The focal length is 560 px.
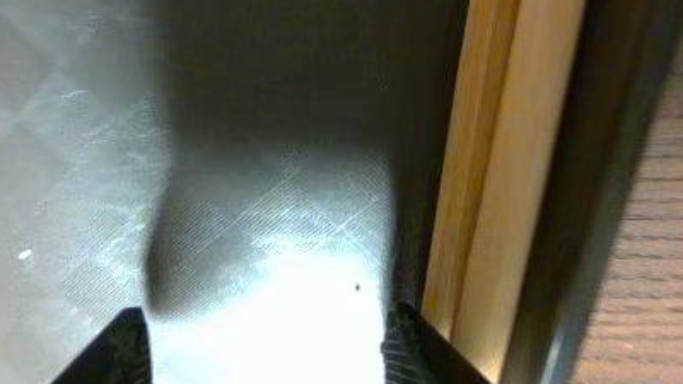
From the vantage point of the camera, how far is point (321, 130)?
0.279ft

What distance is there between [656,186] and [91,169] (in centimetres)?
8.9

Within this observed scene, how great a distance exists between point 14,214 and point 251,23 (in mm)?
55

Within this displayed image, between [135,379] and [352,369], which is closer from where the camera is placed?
[135,379]

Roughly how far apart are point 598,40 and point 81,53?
0.07 metres

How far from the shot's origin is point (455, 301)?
3.82 inches

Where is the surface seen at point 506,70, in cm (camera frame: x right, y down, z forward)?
(2.3, -1.7, 7.9)

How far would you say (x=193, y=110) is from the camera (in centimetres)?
8.3

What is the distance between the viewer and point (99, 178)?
0.09 meters

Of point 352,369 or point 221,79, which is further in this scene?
point 352,369

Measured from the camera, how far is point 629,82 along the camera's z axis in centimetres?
8.2

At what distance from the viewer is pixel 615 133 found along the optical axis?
0.09 metres

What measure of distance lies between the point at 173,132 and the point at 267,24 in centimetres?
2.3

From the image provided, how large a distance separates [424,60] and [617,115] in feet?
0.10

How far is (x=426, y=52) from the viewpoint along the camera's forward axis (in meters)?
0.08

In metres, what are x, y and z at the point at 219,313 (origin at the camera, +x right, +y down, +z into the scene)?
(-0.023, 0.022, 0.102)

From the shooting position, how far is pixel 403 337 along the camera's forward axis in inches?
3.36

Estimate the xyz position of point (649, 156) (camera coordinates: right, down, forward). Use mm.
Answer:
(45, -6, 88)

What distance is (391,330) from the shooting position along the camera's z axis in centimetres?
9.3

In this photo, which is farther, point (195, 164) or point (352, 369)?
point (352, 369)
